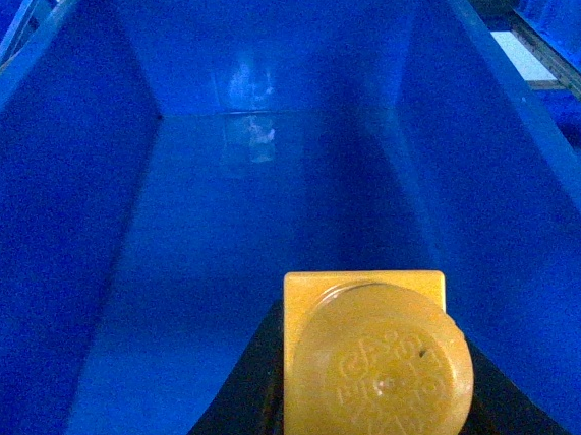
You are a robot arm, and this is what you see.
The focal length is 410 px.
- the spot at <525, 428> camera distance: 59 mm
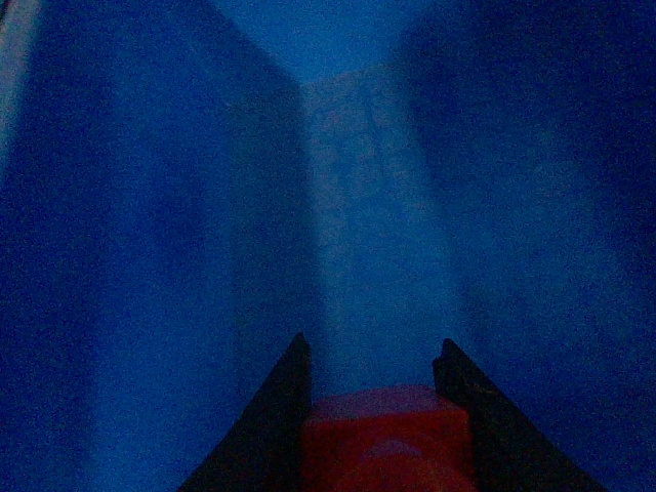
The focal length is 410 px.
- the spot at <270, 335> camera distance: 257 mm
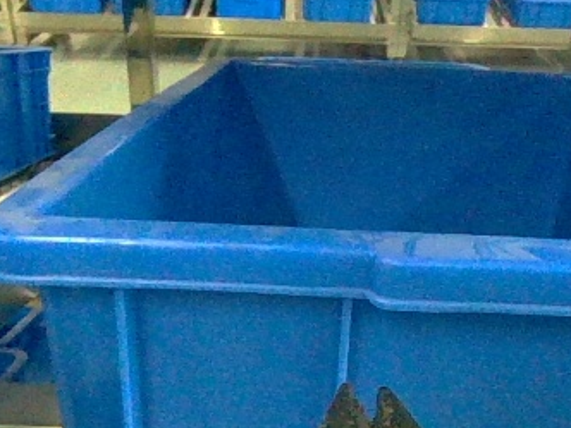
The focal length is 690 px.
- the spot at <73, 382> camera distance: 221 mm
